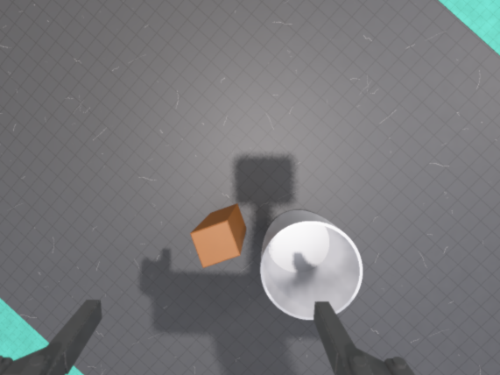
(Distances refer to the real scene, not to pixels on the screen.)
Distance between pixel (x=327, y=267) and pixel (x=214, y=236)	133 mm
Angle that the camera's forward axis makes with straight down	5°
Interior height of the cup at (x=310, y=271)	86 mm
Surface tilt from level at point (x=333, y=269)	86°
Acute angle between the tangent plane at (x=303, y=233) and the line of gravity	90°
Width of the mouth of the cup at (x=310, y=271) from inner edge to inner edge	70 mm
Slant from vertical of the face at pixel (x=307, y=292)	3°
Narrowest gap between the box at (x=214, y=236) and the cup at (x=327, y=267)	16 mm
